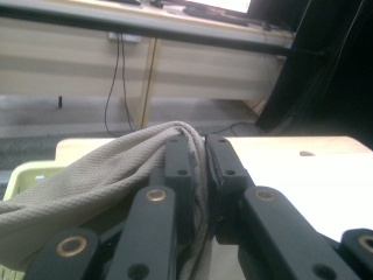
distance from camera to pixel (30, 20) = 810 mm
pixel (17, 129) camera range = 1373 mm
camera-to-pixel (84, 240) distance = 58 mm
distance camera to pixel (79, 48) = 1227 mm
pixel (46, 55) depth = 1181 mm
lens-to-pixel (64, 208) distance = 90 mm
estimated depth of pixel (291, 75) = 1540 mm
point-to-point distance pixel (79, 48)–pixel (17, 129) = 601 mm
